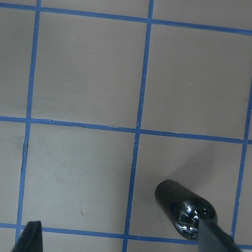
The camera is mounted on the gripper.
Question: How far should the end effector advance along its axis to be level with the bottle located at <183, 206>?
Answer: About 25.1 cm.

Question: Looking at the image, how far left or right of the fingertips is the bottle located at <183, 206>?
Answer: Right: 12.6 cm.

